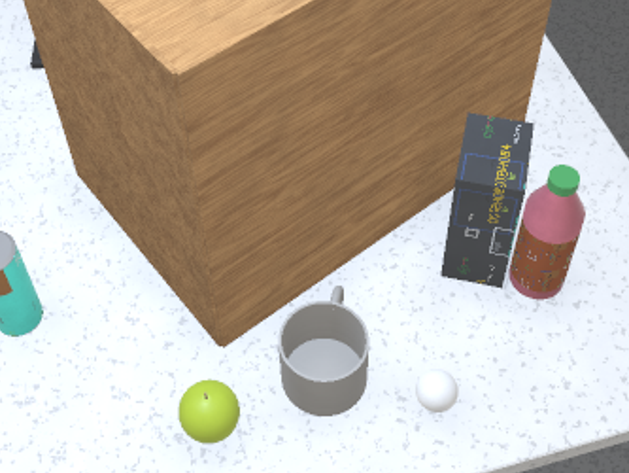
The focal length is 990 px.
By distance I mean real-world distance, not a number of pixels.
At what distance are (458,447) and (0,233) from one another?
1.676ft

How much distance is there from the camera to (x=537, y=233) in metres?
1.025

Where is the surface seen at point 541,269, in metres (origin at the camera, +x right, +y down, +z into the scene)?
(0.239, 0.034, 1.067)

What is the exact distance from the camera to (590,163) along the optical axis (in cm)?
122.4

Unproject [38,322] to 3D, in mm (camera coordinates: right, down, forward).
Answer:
(-306, 96, 1095)

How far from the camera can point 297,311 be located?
3.347ft

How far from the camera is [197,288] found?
40.39 inches

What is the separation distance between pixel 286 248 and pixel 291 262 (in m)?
0.031

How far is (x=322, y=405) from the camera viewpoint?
3.337 feet

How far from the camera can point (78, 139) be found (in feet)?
3.654

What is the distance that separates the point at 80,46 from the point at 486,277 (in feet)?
1.672

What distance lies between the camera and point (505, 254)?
1070mm

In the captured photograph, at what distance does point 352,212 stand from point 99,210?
1.065 ft

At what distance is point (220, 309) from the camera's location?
1021 mm

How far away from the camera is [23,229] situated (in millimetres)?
1175

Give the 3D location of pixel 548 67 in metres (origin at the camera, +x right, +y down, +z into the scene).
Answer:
(0.313, -0.226, 1.320)
